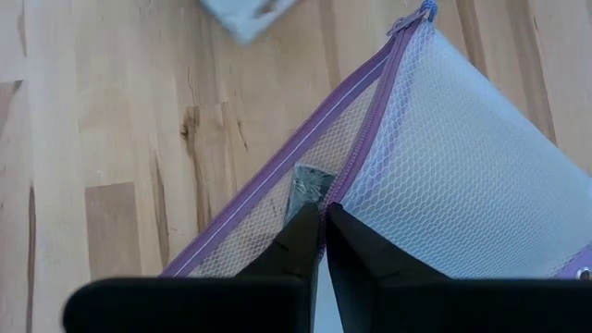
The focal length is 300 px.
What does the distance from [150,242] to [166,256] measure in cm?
1.8

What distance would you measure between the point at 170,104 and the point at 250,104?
68 millimetres

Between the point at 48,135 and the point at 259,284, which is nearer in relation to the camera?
the point at 259,284

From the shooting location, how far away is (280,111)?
249 millimetres

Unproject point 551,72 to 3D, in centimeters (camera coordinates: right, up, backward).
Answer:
(21.2, 7.7, -24.3)

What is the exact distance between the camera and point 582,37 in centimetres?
24.5

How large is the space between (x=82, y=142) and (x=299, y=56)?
0.652ft

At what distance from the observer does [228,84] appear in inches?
9.96

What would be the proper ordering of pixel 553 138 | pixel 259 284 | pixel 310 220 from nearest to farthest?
1. pixel 259 284
2. pixel 310 220
3. pixel 553 138

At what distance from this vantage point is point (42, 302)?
9.63 inches

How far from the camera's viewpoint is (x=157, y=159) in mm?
251

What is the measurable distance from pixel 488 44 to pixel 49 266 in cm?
41.0

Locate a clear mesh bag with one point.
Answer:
[463,176]

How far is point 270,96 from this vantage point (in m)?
0.251

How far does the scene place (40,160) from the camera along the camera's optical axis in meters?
0.254

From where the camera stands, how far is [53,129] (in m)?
0.256

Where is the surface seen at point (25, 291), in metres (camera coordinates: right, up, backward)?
(-0.222, -0.103, -0.246)

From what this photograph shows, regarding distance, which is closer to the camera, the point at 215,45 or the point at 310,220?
the point at 310,220
